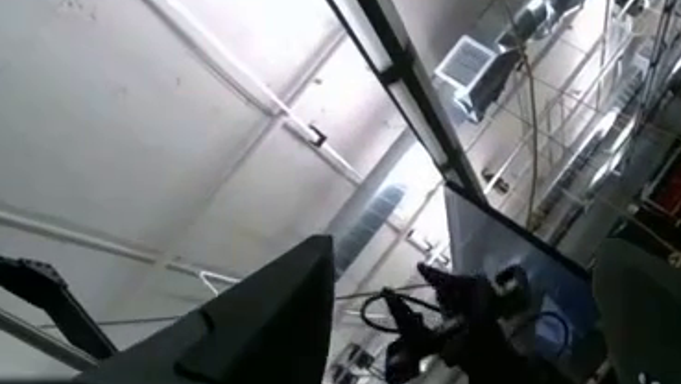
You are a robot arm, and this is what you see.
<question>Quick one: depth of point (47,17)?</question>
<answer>2.37 metres</answer>
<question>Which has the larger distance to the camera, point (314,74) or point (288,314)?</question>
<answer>point (314,74)</answer>
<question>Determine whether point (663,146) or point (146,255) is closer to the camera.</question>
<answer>point (146,255)</answer>
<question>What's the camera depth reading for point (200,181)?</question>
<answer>3.42 metres</answer>
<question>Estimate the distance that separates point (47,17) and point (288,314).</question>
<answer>2.62 metres</answer>
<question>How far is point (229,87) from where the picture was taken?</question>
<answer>3.18 metres</answer>
